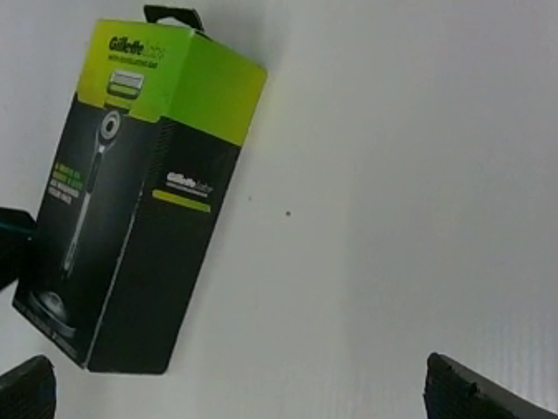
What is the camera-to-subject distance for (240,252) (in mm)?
344

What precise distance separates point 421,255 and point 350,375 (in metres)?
0.061

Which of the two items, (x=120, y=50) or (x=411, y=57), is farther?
(x=120, y=50)

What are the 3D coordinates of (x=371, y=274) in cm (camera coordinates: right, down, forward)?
(4.1, 2.9, 28.7)

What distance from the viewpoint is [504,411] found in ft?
0.344

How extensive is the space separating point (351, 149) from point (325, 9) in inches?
3.14

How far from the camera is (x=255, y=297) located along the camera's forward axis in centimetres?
33.0

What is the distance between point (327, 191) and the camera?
31.4 centimetres

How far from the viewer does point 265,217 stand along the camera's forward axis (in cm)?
33.7

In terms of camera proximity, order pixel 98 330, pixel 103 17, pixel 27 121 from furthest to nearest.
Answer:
pixel 27 121
pixel 103 17
pixel 98 330

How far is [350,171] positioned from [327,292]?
57 millimetres

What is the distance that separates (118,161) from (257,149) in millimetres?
74

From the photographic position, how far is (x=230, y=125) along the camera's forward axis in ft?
1.143

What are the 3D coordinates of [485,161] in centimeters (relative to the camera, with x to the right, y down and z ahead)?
(8.2, -1.8, 26.4)

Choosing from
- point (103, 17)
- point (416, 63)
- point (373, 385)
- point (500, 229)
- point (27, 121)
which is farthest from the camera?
point (27, 121)

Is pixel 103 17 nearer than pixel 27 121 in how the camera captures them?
Yes

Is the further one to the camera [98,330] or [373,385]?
[98,330]

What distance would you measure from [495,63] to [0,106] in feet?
1.511

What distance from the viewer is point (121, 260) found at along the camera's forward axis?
325mm

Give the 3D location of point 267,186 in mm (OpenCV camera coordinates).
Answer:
(-6, -11, 341)

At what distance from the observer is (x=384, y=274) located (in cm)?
28.3

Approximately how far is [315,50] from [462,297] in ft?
0.493

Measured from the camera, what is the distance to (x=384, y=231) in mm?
288
